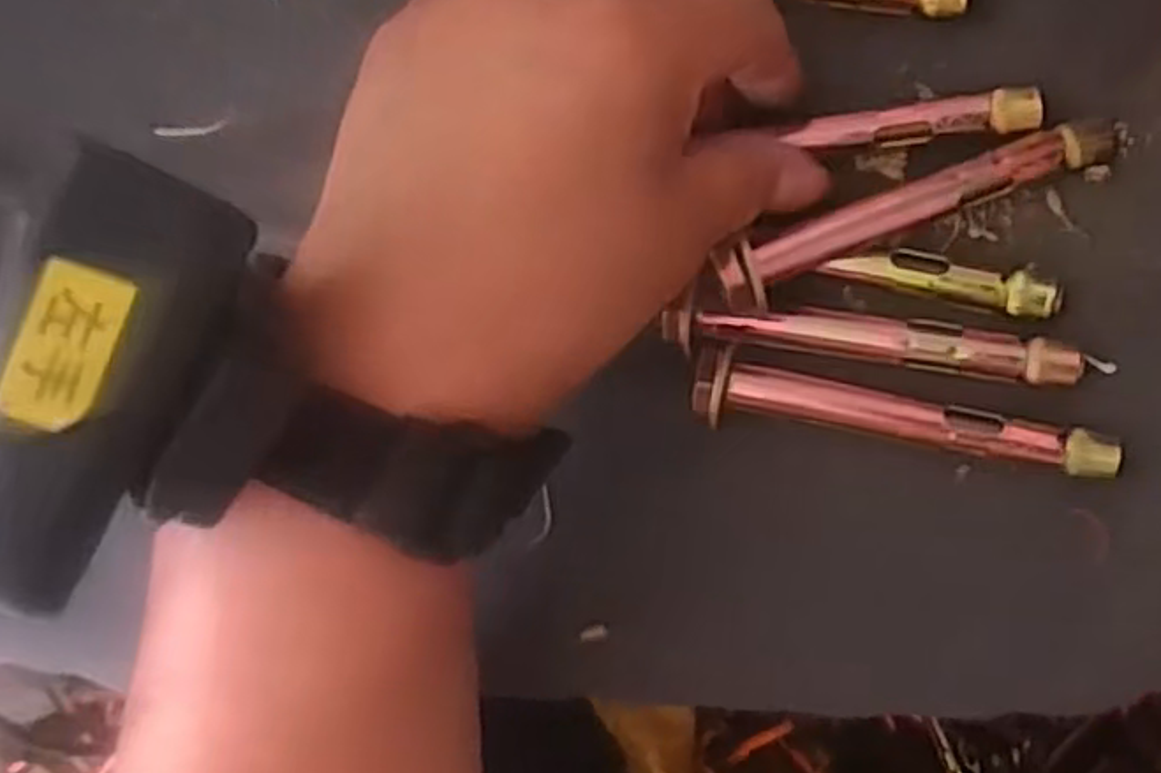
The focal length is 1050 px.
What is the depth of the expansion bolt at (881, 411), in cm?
26.1
